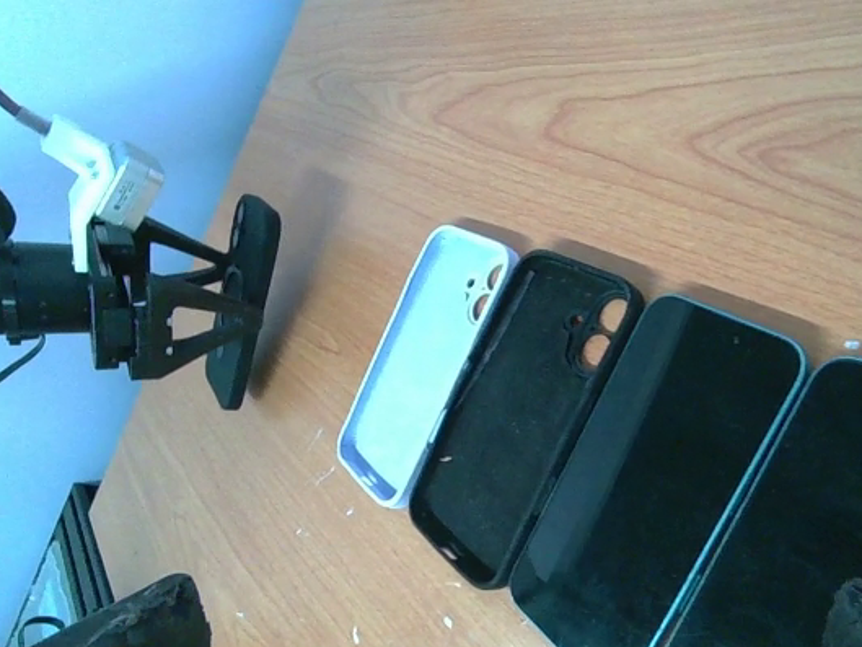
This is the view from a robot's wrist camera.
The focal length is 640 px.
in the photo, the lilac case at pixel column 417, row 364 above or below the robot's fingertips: above
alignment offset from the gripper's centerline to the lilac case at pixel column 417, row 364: 5.4 cm to the left and 8.3 cm down
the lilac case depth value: 35.8 cm
